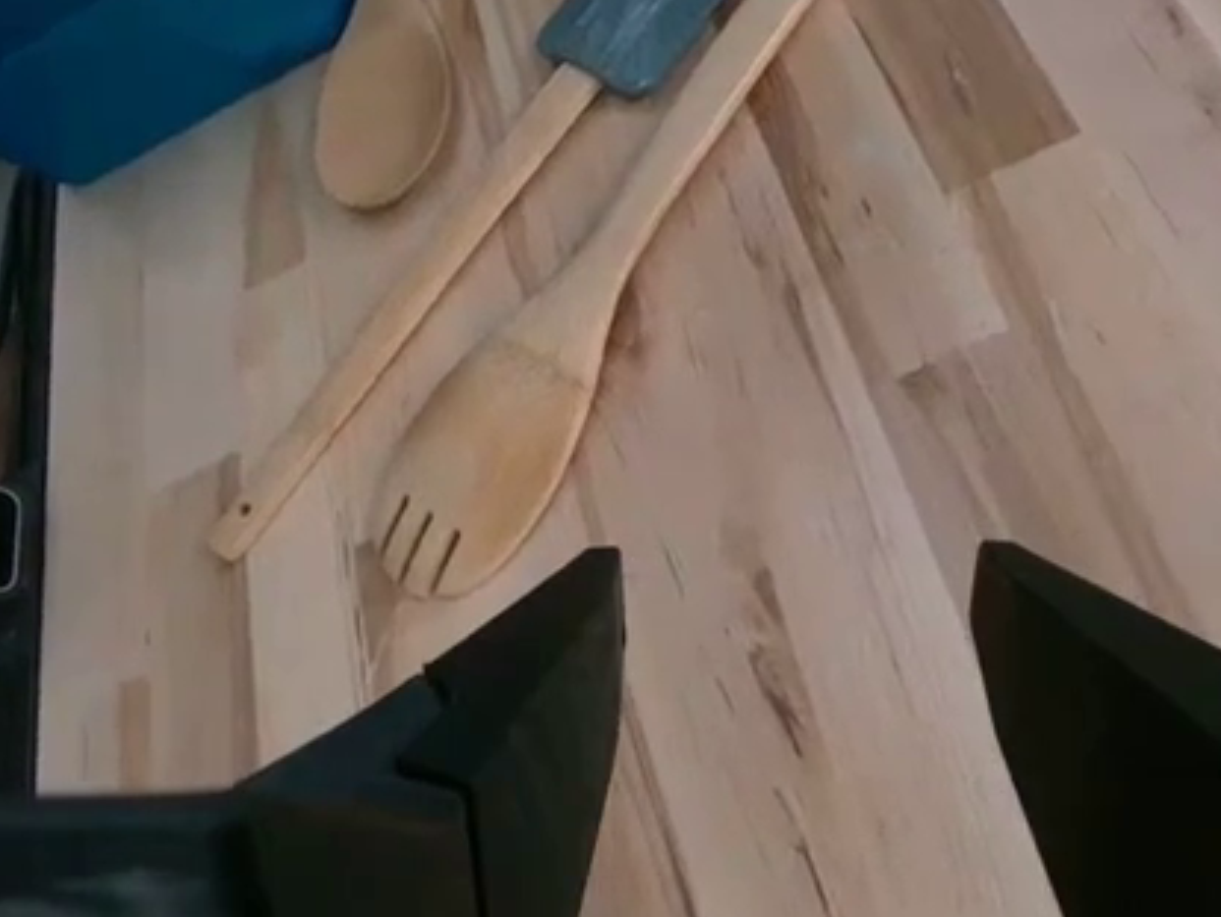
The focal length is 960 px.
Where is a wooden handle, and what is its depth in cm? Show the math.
Position in the image: (570, 89)
Edge pixels: (216, 553), (583, 73)
Apparent span = sqrt((583 - 216)**2 + (553 - 73)**2) = 604 px
True span ~ 21.7 cm
Depth = focal length * true span / apparent span = 960 * 21.7 / 604 = 34.5 cm
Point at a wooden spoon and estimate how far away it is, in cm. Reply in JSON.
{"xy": [387, 101], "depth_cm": 38.6}
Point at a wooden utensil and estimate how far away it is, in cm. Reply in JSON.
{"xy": [485, 449], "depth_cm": 30.4}
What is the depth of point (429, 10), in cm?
40.6
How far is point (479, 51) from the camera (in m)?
0.39
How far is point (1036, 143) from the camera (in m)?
0.29
